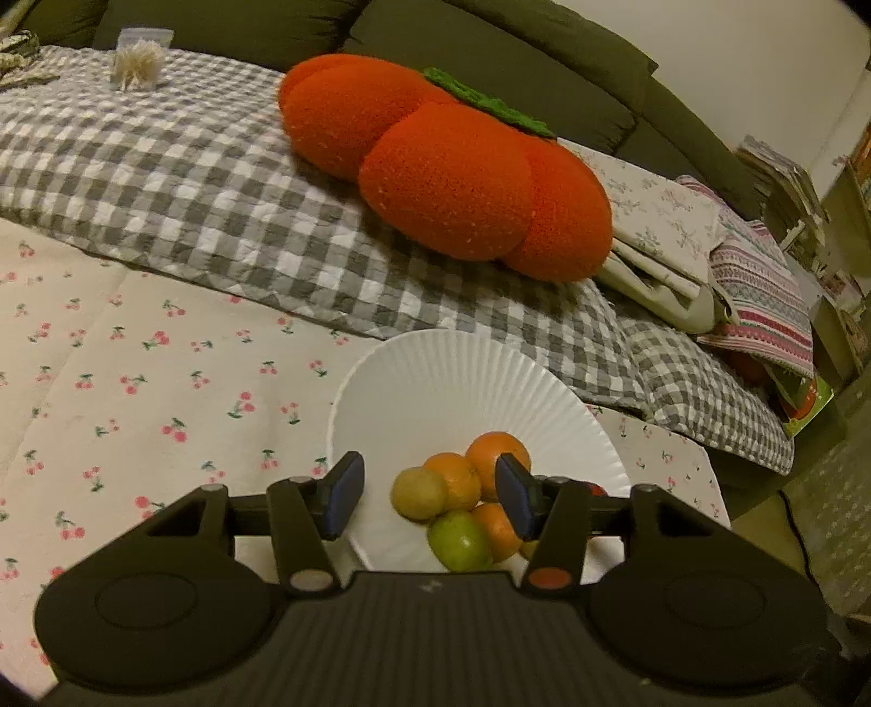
The yellow-green fruit @ (418, 494) is roughly 27 mm across.
As for the white ribbed plate @ (428, 391) and the yellow-green fruit @ (418, 494), the farther away is the white ribbed plate.
Along the camera's viewing axis, the larger green fruit @ (458, 541) is 181 mm out.
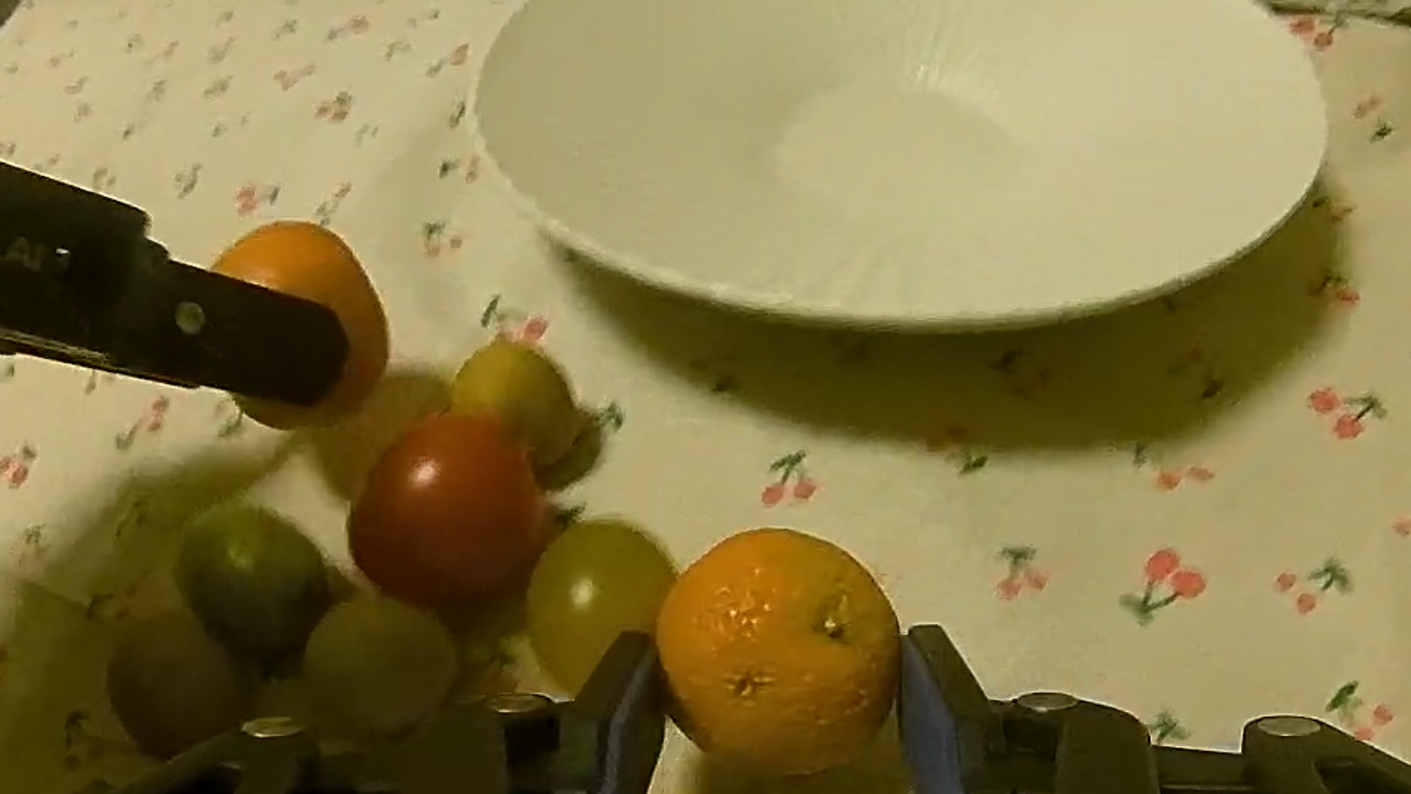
The large orange fruit @ (779, 638) is roughly 29 mm across.
As for the white plate @ (837, 108) and the large orange fruit @ (779, 638), the farther away is the white plate.
